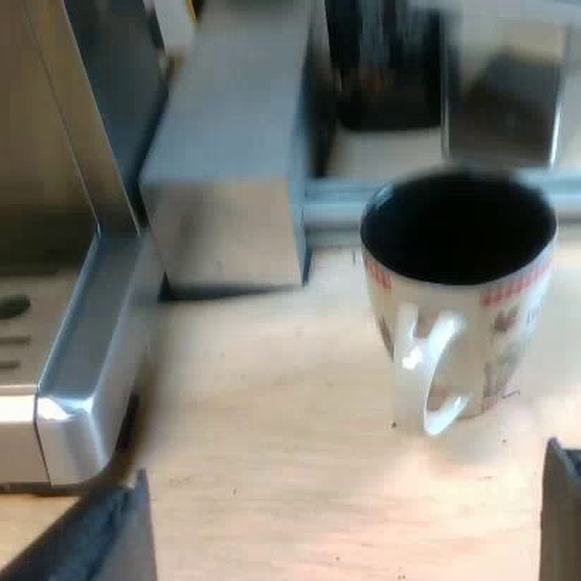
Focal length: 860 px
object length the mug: 4 inches
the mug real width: 3 inches
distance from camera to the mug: 13 inches
